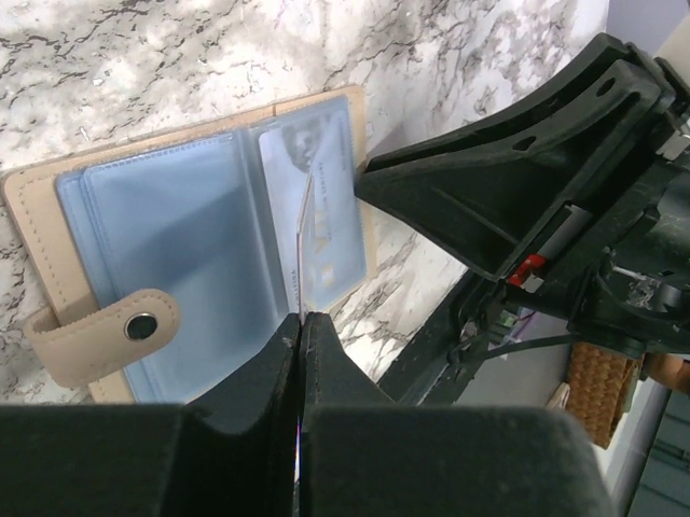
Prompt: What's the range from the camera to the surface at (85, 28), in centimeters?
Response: 13.2 centimeters.

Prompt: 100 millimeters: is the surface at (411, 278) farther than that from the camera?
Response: Yes.

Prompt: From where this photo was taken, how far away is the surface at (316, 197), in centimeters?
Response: 21.7 centimeters.

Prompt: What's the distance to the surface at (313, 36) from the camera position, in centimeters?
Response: 19.9 centimeters.

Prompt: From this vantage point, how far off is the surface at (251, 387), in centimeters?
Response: 8.5 centimeters.

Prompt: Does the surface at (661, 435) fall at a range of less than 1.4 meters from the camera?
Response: No.

